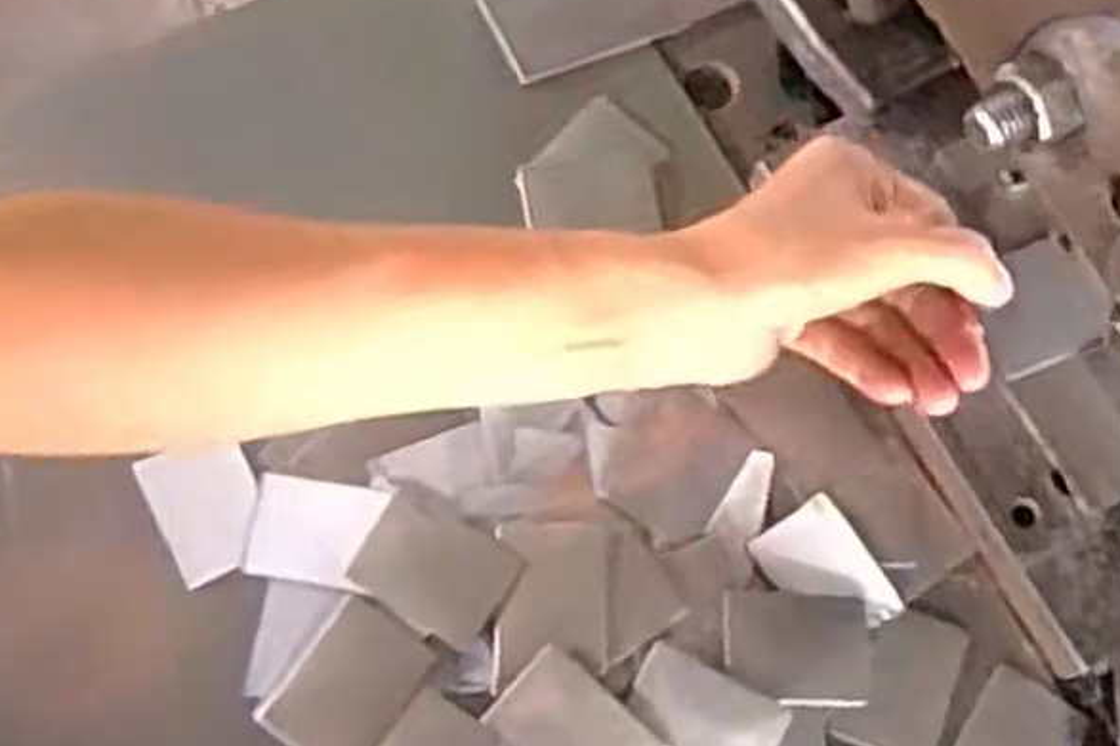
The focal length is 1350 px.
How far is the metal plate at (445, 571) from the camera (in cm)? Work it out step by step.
Edge pixels: (369, 495), (520, 575)
True size ≈ 5.5 cm
Apparent size = sqrt((520 - 369)^2 + (575 - 495)^2) = 171 px
Depth = focal length * true size / apparent size = 1350 * 5.5 / 171 = 43.4 cm
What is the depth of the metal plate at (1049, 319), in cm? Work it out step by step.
Edge pixels: (1047, 237), (1047, 368)
True size ≈ 4.0 cm
Apparent size = 368 - 237 = 131 px
Depth = focal length * true size / apparent size = 1350 * 4.0 / 131 = 41.2 cm
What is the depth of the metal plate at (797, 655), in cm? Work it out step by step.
Edge pixels: (724, 648), (872, 648)
True size ≈ 4.8 cm
Apparent size = 872 - 724 = 148 px
Depth = focal length * true size / apparent size = 1350 * 4.8 / 148 = 43.8 cm
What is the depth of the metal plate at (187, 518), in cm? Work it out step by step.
Edge pixels: (159, 455), (217, 582)
True size ≈ 4.6 cm
Apparent size = sqrt((217 - 159)^2 + (582 - 455)^2) = 140 px
Depth = focal length * true size / apparent size = 1350 * 4.6 / 140 = 44.4 cm
